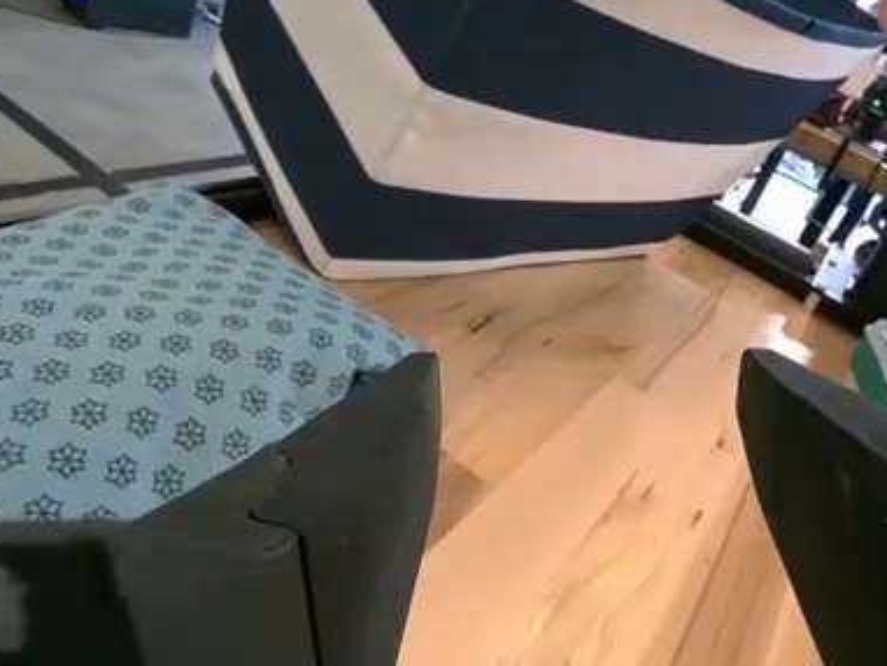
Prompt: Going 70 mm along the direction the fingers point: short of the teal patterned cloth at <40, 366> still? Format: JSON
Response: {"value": true}

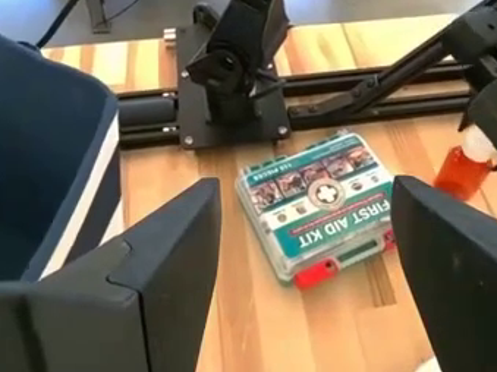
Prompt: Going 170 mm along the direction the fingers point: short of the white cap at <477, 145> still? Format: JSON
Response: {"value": true}

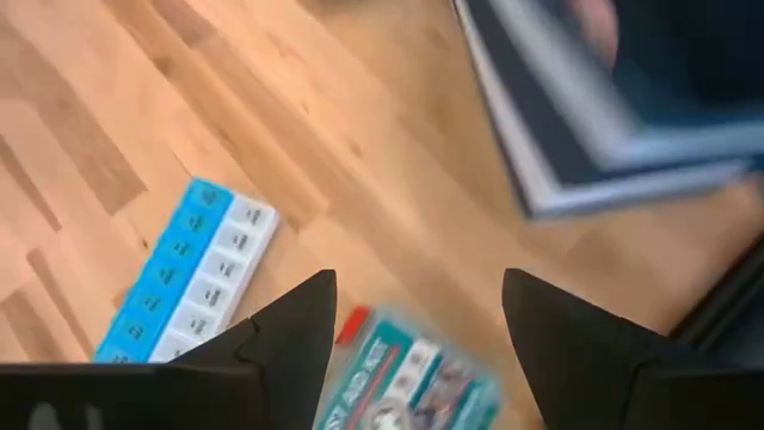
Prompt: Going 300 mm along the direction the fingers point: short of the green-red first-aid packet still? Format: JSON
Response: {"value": false}

